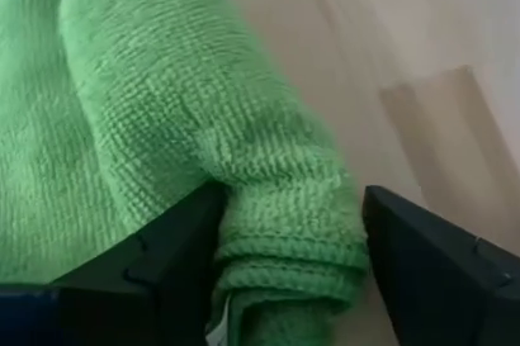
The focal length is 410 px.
What does the arm have to do, in the gripper's frame, to bring its fingertips to the towel located at <119, 100>? In cm, please. No need to be exact.
=> Left by 5 centimetres, up by 3 centimetres, forward by 0 centimetres
